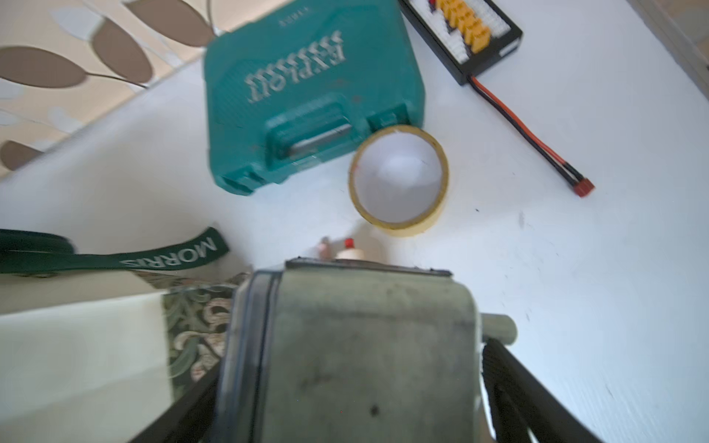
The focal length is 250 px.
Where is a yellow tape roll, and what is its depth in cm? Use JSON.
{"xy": [398, 180], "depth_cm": 26.8}
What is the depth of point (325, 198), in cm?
29.1
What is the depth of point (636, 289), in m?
0.199
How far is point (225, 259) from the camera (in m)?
0.312
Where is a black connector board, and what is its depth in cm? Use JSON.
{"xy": [460, 30], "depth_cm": 26.6}
